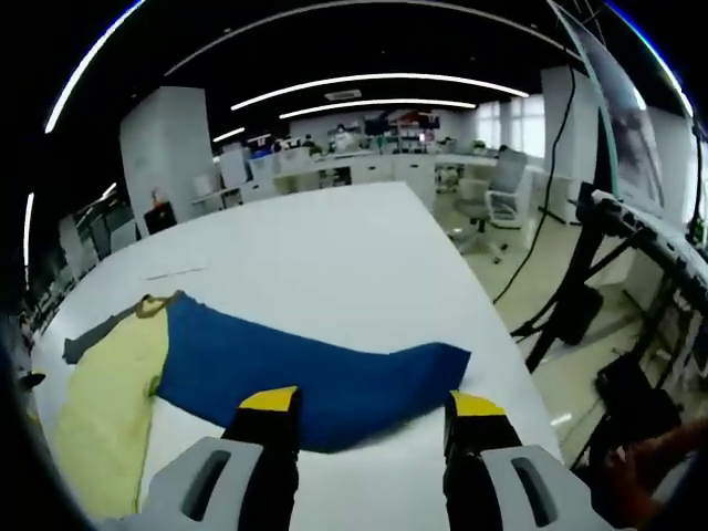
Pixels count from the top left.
> Pixel (x=464, y=326) — depth? I need it in cm. Number only.
22.3
> what is distance of pixel (x=276, y=283) to the camera
I need it in cm. Number only.
32.9
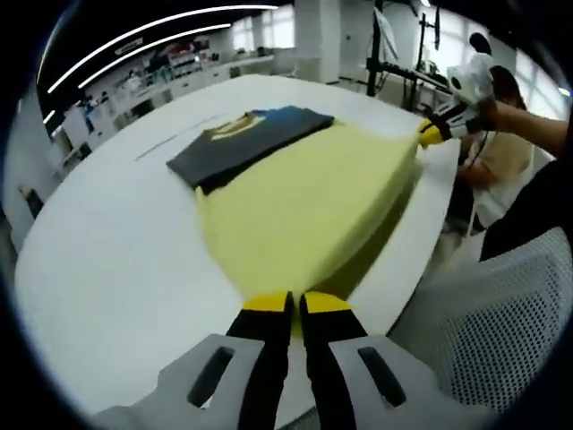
> Pixel (x=196, y=184) — depth? I need it in cm. Number only.
24.4
> what is distance of pixel (x=165, y=168) to the camera
I need it in cm. Number only.
29.9
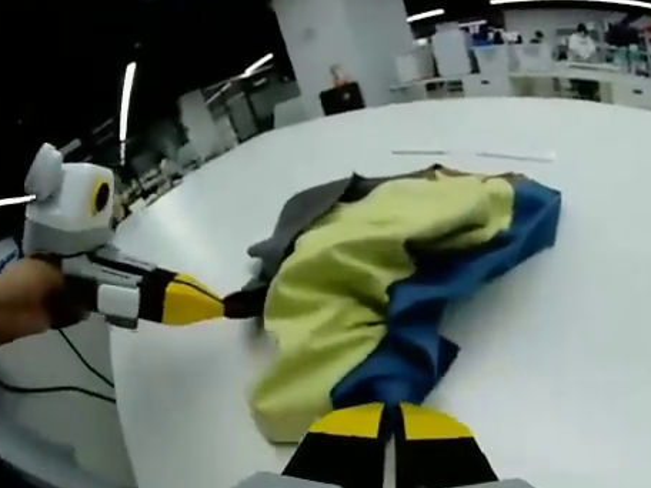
> Pixel (x=577, y=428) — depth? I need it in cm. Number only.
8.6
> what is distance of pixel (x=558, y=388) to the camera
I need it in cm. Number only.
10.8
